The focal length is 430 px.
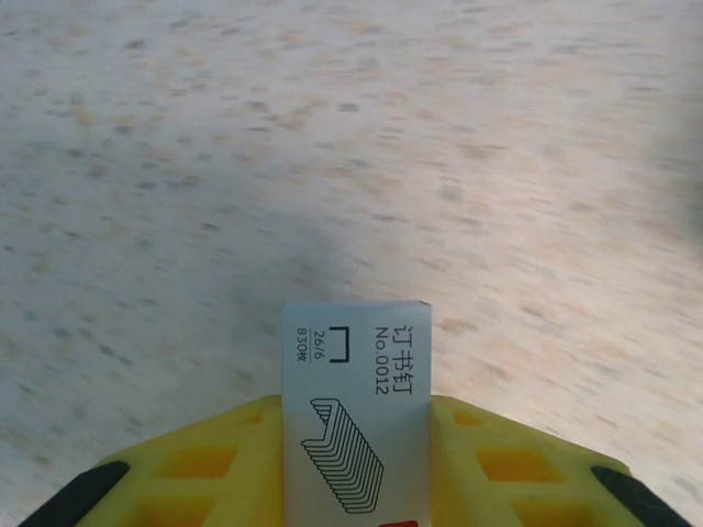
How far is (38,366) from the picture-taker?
10.6cm

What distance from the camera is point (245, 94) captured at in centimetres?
11.9

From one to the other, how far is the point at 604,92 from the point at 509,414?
0.107m

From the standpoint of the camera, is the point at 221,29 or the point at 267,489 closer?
the point at 267,489

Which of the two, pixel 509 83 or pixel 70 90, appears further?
pixel 509 83

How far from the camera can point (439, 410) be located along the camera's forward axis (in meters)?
0.081

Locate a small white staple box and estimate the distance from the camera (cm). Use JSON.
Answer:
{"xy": [354, 407], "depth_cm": 8.5}

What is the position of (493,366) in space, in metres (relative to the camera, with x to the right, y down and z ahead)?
(0.042, 0.031, 0.126)

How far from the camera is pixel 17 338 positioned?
106 millimetres

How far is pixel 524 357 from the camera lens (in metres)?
0.128

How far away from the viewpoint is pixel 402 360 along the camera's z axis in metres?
0.086

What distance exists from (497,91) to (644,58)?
0.056 metres

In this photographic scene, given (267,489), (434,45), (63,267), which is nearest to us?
(267,489)

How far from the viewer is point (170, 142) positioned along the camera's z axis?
0.115m

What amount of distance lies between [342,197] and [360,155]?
14 millimetres

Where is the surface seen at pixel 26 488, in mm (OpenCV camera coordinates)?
(-80, 55, 104)

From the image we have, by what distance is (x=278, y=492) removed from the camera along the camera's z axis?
77mm
